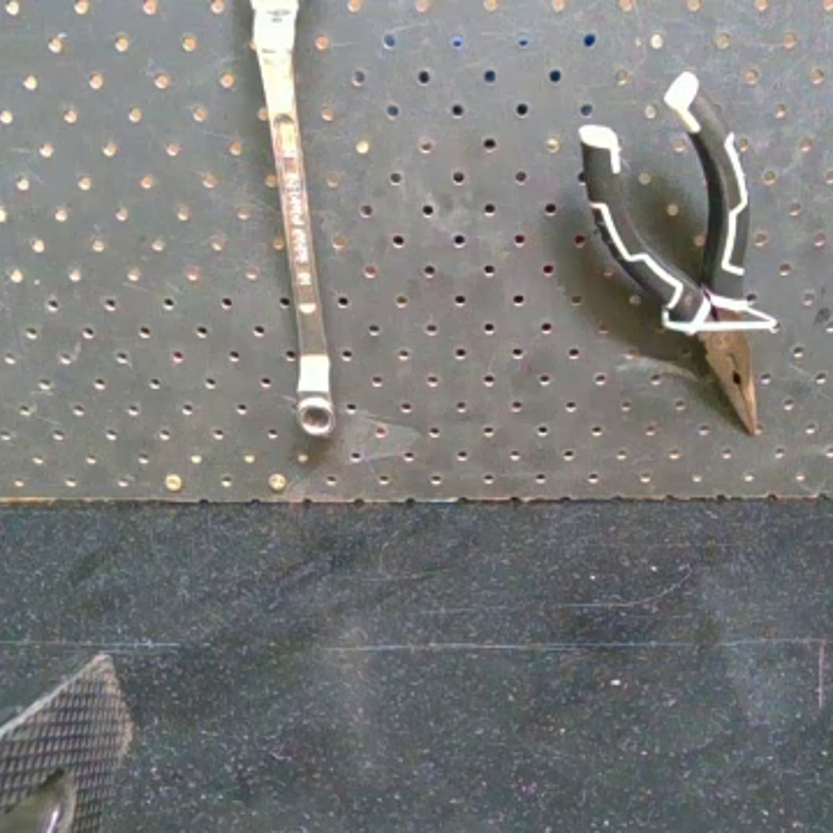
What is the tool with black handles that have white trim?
A pair of pliers
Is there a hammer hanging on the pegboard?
No, there isn't
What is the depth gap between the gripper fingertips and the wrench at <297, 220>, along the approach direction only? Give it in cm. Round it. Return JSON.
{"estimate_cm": 25}
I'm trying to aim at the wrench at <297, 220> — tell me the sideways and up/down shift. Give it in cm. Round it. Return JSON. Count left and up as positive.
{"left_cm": 9, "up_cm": 1}
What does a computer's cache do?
It keeps recently or often used data close at hand so it can be reached faster.
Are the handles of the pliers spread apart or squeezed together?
Spread apart
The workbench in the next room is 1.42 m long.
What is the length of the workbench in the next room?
1.42 m
